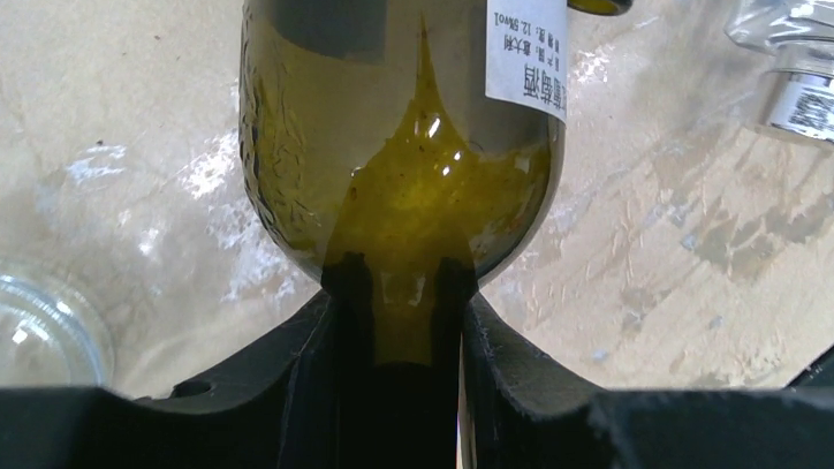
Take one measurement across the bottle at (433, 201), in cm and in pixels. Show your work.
Physical size ≈ 6.4 cm
Edges: (251, 201), (550, 201)
Apparent size = 550 − 251 = 299 px
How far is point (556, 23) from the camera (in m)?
0.099
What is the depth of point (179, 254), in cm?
21.4
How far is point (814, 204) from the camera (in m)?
0.261
